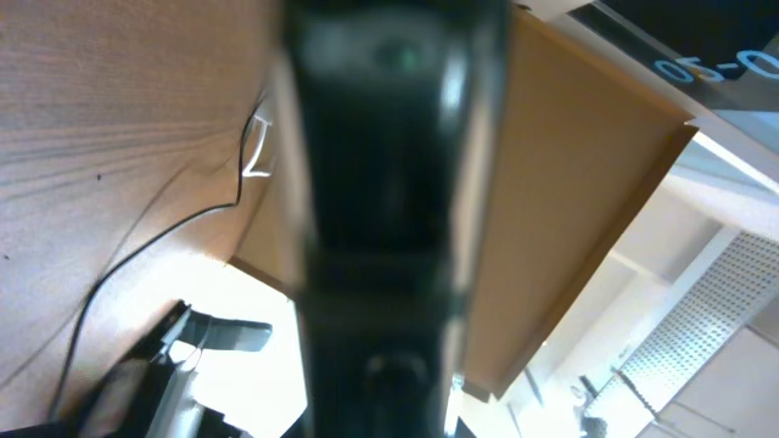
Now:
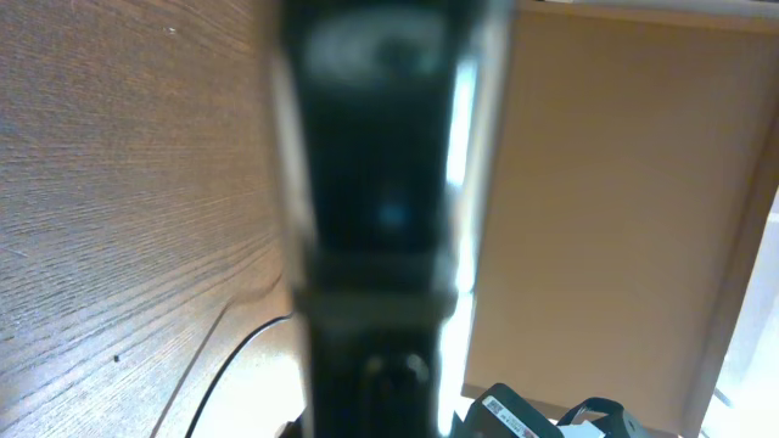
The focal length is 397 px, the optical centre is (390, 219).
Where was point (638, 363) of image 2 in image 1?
[484, 332]
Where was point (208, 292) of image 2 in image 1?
[171, 153]
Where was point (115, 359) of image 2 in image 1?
[97, 177]
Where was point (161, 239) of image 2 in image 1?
[158, 92]
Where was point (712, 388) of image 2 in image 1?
[528, 363]
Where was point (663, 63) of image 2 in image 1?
[591, 103]
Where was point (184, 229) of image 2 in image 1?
[175, 91]
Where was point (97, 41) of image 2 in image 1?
out of view
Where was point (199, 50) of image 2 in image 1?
out of view
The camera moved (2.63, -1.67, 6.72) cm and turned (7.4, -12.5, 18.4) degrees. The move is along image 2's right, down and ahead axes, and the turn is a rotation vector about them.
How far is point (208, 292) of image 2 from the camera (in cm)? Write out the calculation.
Match in image 1: (171, 153)
Lens distortion: small
Without the rotation = (171, 153) rotated by (-7.4, 12.5, -18.4) degrees = (272, 260)
Shift in x = 272 - 208 = 64 px
Pixels from centre = 272 - 390 = -118 px
Depth = (focal length * move right - pixels from centre * move ahead) / shift = (397 * 2.63 - (-118) * 6.72) / 64 = (1044.11 - (-792.96)) / 64 = 1837.07 / 64 = 28.7 cm
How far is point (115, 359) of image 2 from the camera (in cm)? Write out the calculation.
Match in image 1: (97, 177)
Lens distortion: small
Without the rotation = (97, 177) rotated by (-7.4, 12.5, -18.4) degrees = (220, 301)
Shift in x = 220 - 115 = 105 px
Pixels from centre = 220 - 390 = -170 px
Depth = (focal length * move right - pixels from centre * move ahead) / shift = (397 * 2.63 - (-170) * 6.72) / 105 = (1044.11 - (-1142.4)) / 105 = 2186.51 / 105 = 20.8 cm
